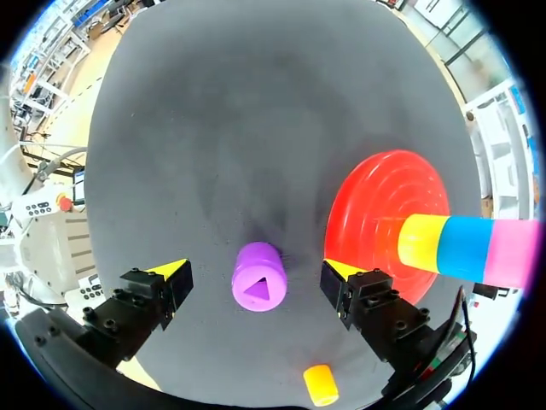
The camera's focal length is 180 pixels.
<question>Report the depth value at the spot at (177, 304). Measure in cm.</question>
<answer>8.4 centimeters</answer>
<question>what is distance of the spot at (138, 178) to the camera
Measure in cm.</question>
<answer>14.2 centimeters</answer>
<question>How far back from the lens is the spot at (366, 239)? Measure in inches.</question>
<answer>4.5 inches</answer>
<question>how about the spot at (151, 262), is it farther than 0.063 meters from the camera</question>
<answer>Yes</answer>
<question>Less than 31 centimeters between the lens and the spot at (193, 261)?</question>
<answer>Yes</answer>
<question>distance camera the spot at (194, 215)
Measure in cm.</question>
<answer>14.0 centimeters</answer>
